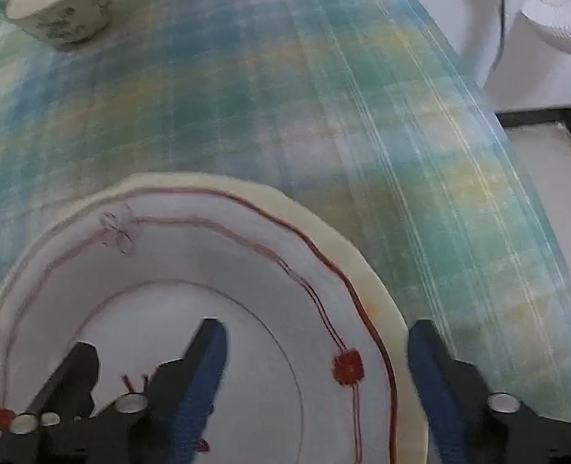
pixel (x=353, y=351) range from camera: 12 centimeters
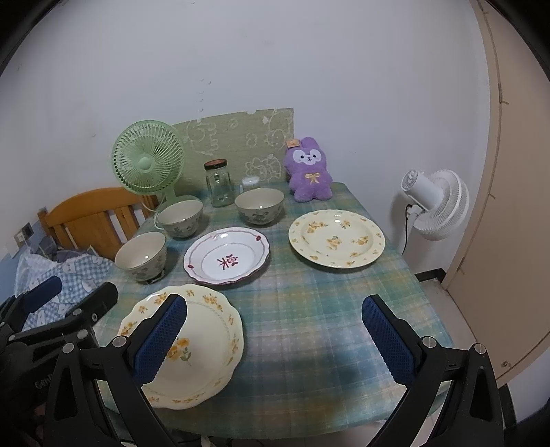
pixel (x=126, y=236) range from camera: 82 centimeters
